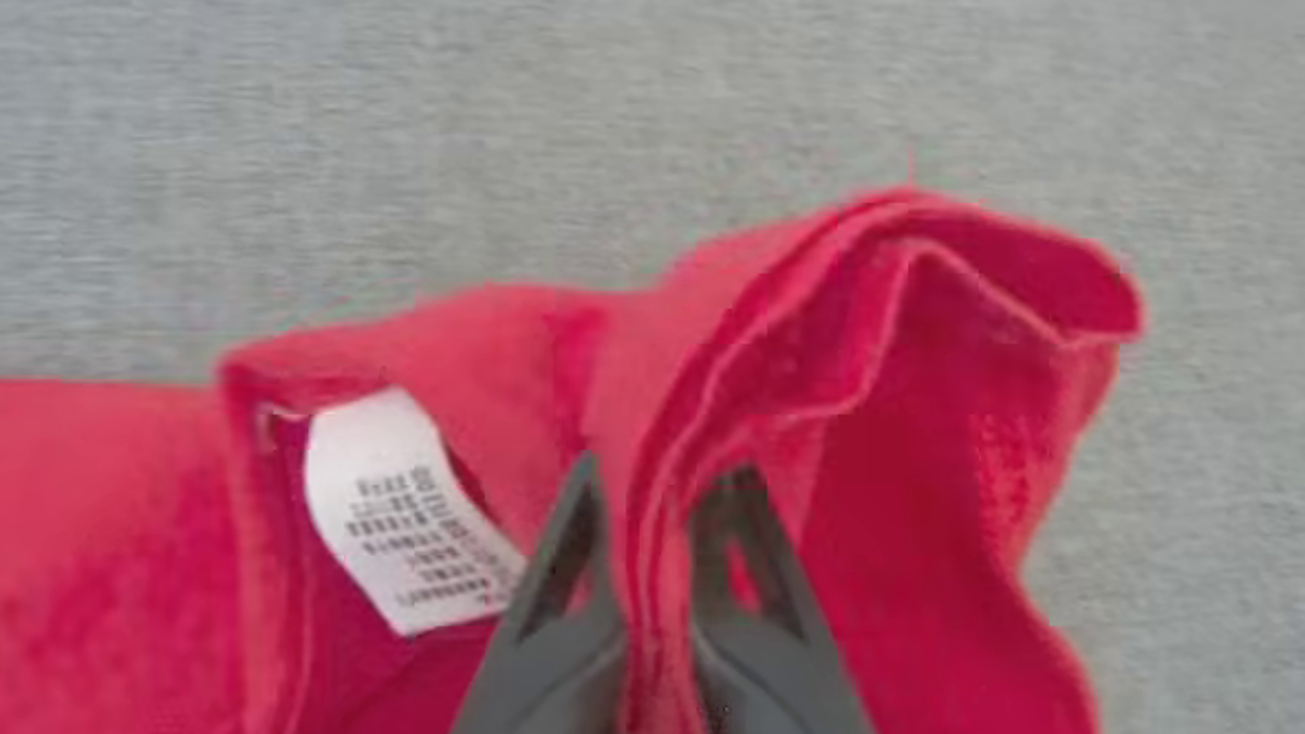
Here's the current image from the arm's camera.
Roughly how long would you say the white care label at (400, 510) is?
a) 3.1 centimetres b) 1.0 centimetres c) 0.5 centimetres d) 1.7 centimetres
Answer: a
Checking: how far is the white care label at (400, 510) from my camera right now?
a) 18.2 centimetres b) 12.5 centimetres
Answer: b
